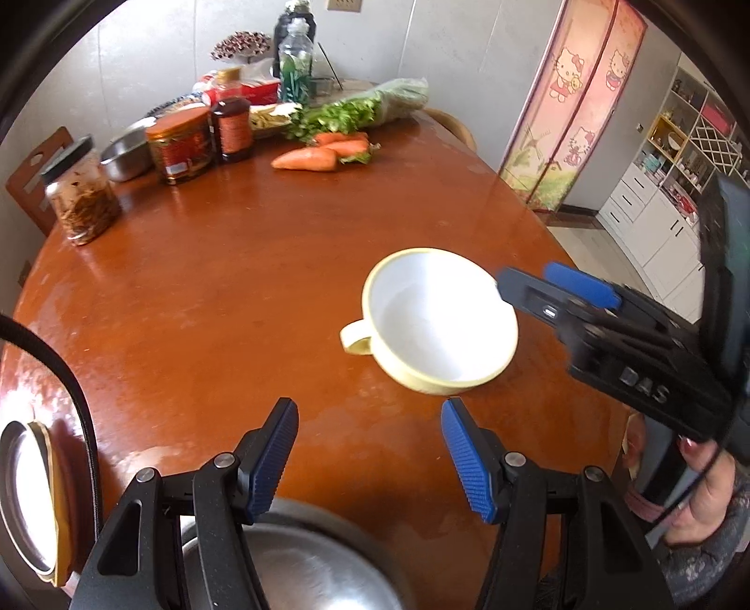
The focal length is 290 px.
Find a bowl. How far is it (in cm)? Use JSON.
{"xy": [436, 319], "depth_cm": 23.4}
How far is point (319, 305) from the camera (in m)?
0.23
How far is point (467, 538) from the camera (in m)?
0.15
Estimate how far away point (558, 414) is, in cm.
20.9
